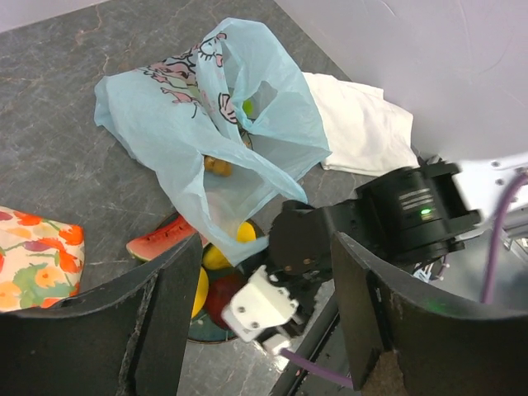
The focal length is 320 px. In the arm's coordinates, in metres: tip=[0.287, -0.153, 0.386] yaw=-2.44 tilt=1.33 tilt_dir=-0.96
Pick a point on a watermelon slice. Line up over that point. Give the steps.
Watermelon slice: at (161, 242)
Where the gripper would land: (171, 313)
Gap right in the picture ≈ -0.031 m
Gap up in the picture ≈ 0.089 m
Picture right, in the arm's axes = (cos(yaw), sin(yaw)) = (cos(-2.44), sin(-2.44)) = (-0.764, -0.645)
Picture up, in the arm's axes = (-sin(yaw), cos(yaw)) = (0.645, -0.764)
Move = gap right × picture right + gap up × picture up = -0.031 × (-0.764, -0.645) + 0.089 × (0.645, -0.764) = (0.081, -0.048) m
Target = tip + move = (0.287, -0.153) + (0.081, -0.048) = (0.368, -0.201) m
Length of the move = √(0.081² + (-0.048)²) = 0.094 m
Lined up already (within 0.02 m)? 0.094 ≥ 0.02, so no
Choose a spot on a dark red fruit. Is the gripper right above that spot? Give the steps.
Dark red fruit: at (221, 297)
Where the gripper would land: (171, 313)
Gap right in the picture ≈ 0.057 m
Gap up in the picture ≈ 0.018 m
Picture right, in the arm's axes = (cos(yaw), sin(yaw)) = (cos(-2.44), sin(-2.44)) = (-0.764, -0.645)
Picture up, in the arm's axes = (-sin(yaw), cos(yaw)) = (0.645, -0.764)
Move = gap right × picture right + gap up × picture up = 0.057 × (-0.764, -0.645) + 0.018 × (0.645, -0.764) = (-0.032, -0.051) m
Target = tip + move = (0.287, -0.153) + (-0.032, -0.051) = (0.255, -0.204) m
Length of the move = √((-0.032)² + (-0.051)²) = 0.060 m
Lined up (within 0.02 m)? 0.060 ≥ 0.02, so no
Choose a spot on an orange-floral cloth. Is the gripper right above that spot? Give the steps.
Orange-floral cloth: at (33, 256)
Where the gripper would land: (171, 313)
Gap right in the picture ≈ -0.178 m
Gap up in the picture ≈ 0.056 m
Picture right, in the arm's axes = (cos(yaw), sin(yaw)) = (cos(-2.44), sin(-2.44)) = (-0.764, -0.645)
Picture up, in the arm's axes = (-sin(yaw), cos(yaw)) = (0.645, -0.764)
Move = gap right × picture right + gap up × picture up = -0.178 × (-0.764, -0.645) + 0.056 × (0.645, -0.764) = (0.172, 0.072) m
Target = tip + move = (0.287, -0.153) + (0.172, 0.072) = (0.459, -0.081) m
Length of the move = √(0.172² + 0.072²) = 0.186 m
Lined up (within 0.02 m)? 0.186 ≥ 0.02, so no
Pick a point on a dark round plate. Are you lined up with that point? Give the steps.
Dark round plate: at (206, 328)
Where the gripper would land: (171, 313)
Gap right in the picture ≈ 0.049 m
Gap up in the picture ≈ -0.019 m
Picture right, in the arm's axes = (cos(yaw), sin(yaw)) = (cos(-2.44), sin(-2.44)) = (-0.764, -0.645)
Picture up, in the arm's axes = (-sin(yaw), cos(yaw)) = (0.645, -0.764)
Move = gap right × picture right + gap up × picture up = 0.049 × (-0.764, -0.645) + (-0.019) × (0.645, -0.764) = (-0.050, -0.017) m
Target = tip + move = (0.287, -0.153) + (-0.050, -0.017) = (0.237, -0.170) m
Length of the move = √((-0.050)² + (-0.017)²) = 0.053 m
Lined up (within 0.02 m)? 0.053 ≥ 0.02, so no
